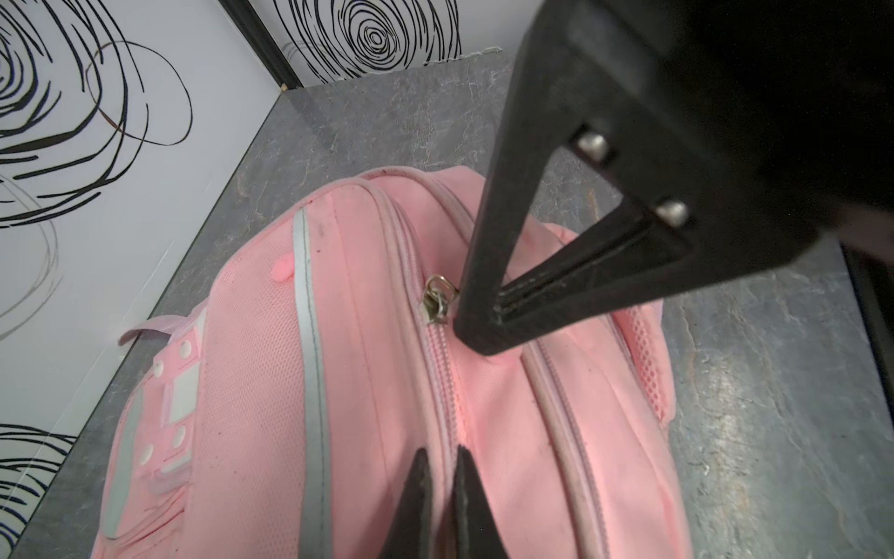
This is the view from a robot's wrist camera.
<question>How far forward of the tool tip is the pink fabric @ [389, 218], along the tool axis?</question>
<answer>about 76 millimetres</answer>
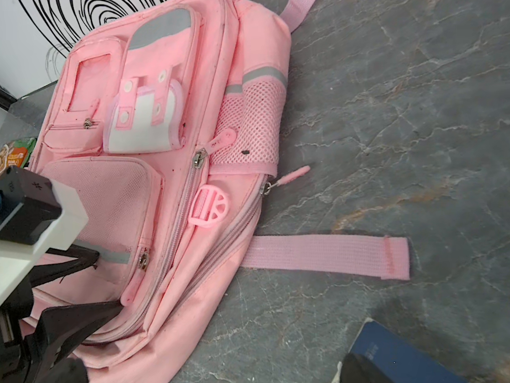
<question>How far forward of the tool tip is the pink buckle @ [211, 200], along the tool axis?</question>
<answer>about 157 millimetres</answer>
